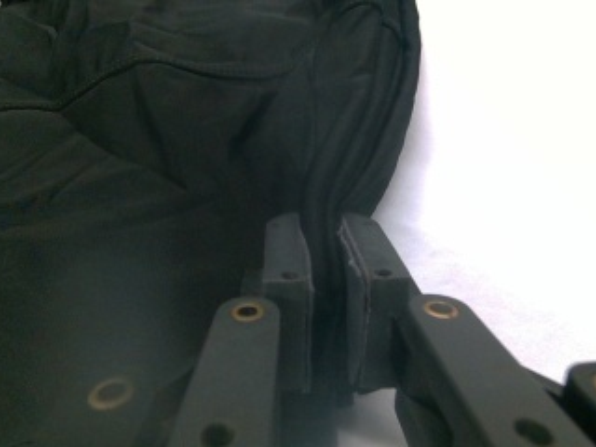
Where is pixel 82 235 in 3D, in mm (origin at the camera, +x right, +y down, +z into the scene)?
(-87, 5, 160)

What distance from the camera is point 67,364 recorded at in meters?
0.134

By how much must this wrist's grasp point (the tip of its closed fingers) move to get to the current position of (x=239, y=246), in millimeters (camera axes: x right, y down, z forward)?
(-26, 2, 35)

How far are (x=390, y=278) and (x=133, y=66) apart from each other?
17.7cm

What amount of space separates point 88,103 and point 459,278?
0.184 m

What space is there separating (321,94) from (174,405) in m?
0.136

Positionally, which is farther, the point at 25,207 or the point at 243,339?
the point at 25,207

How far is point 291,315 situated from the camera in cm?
7.7

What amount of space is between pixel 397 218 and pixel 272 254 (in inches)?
3.24

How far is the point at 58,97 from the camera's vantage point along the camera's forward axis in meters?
0.200

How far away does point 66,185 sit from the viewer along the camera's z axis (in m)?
0.175

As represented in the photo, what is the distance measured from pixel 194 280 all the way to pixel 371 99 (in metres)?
0.093

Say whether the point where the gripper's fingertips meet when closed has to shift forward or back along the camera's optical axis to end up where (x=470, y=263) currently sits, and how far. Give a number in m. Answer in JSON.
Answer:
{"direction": "forward", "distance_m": 0.032}

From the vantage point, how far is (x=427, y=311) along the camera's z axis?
68 millimetres

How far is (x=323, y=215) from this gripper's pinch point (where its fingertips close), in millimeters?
12

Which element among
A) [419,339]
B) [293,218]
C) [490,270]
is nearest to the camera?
[419,339]

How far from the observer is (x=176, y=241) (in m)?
0.156

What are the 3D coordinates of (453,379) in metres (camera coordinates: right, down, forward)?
(0.020, 0.020, 0.054)

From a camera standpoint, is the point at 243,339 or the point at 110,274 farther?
the point at 110,274

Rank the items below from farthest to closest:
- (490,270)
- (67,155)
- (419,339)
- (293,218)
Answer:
(67,155)
(490,270)
(293,218)
(419,339)

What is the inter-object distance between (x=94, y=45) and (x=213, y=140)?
0.103 metres

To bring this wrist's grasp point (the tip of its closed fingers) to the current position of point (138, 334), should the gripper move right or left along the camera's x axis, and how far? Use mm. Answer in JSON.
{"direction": "left", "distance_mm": 59}

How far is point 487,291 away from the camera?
13.9 cm

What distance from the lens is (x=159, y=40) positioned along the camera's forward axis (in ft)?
0.670

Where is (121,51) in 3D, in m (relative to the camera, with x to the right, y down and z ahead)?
(-0.090, -0.088, 0.201)

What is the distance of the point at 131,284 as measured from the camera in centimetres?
14.7
